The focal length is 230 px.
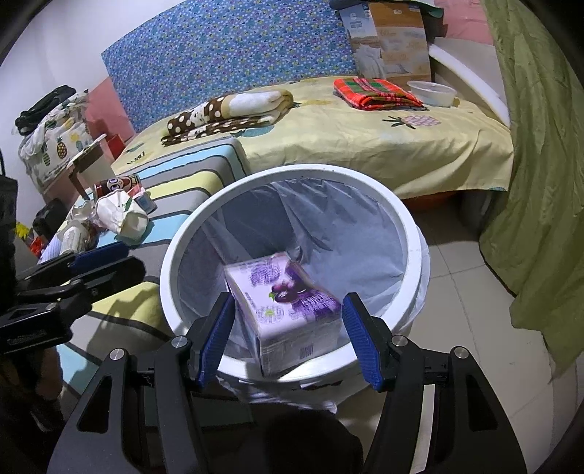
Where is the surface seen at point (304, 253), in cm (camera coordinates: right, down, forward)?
(3.0, 1.7, 34.4)

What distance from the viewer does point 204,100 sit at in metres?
1.189

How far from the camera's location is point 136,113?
1.171 meters

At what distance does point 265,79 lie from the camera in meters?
1.114

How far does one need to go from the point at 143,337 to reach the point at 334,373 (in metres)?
0.165

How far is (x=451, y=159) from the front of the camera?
44.9cm

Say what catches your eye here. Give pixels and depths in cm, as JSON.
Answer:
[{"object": "bin", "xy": [412, 233], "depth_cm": 16.3}, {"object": "purple carton", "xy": [288, 298], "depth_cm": 11.6}]

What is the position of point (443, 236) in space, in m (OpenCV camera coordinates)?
(0.611, -0.024, 0.716)

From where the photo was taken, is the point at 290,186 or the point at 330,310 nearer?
the point at 330,310

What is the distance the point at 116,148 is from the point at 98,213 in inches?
55.34

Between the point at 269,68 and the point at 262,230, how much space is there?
1.276 metres

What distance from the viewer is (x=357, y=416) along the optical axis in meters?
0.427

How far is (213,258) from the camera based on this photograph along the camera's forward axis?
0.869ft

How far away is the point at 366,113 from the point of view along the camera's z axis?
57.8 cm

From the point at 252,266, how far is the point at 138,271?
74mm

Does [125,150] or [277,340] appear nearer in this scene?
[277,340]

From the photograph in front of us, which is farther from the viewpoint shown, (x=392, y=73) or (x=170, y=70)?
(x=170, y=70)

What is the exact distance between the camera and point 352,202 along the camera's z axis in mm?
251
